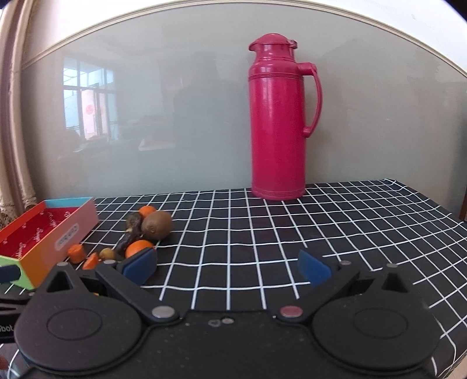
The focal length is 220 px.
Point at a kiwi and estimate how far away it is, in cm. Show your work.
Location: (156, 226)
Endpoints: (141, 225), (172, 225)
Span in the image = 172 - 141 = 31 px
True span: about 4.9 cm
Depth = focal length * true span / span in the image = 220 * 4.9 / 31 = 34.8 cm
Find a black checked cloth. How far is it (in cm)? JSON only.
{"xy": [231, 250], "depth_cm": 31.1}
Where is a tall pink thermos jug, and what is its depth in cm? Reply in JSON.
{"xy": [279, 131], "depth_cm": 43.1}
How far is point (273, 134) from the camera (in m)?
0.438
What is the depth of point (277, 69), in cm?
38.2
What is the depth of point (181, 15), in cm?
41.9
